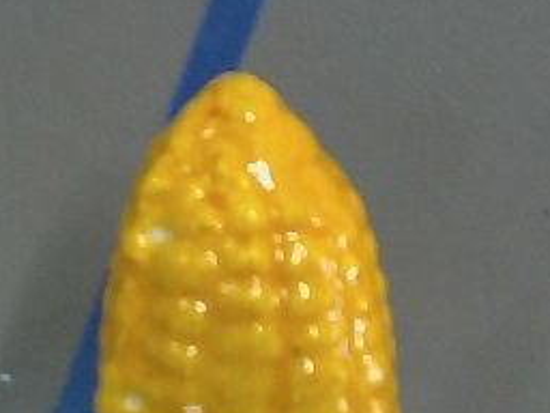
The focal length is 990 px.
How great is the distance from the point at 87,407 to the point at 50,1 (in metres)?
0.08

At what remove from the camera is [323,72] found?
0.638ft

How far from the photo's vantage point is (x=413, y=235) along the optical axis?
204mm

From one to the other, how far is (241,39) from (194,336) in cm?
7.9

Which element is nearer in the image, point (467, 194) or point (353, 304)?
point (353, 304)

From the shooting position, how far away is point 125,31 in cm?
18.9

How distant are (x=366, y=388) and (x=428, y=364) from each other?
8.0 centimetres

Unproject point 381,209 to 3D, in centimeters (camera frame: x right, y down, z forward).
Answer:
(2.1, 0.0, 20.2)

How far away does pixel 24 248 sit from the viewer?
19.9 centimetres

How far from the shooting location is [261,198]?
0.440ft

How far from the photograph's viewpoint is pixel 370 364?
134mm

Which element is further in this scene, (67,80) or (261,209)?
(67,80)

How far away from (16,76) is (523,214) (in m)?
0.10

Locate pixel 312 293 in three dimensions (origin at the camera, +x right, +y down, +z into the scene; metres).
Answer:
(0.005, 0.011, 0.132)

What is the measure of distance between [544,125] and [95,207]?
9.0 cm

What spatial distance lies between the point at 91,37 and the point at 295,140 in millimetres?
65

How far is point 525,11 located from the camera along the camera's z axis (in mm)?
195

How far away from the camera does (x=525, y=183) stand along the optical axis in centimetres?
20.3

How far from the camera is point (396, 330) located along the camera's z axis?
0.21 metres

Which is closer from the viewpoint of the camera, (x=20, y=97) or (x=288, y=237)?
(x=288, y=237)

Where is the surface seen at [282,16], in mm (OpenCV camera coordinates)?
(2, -37, 191)
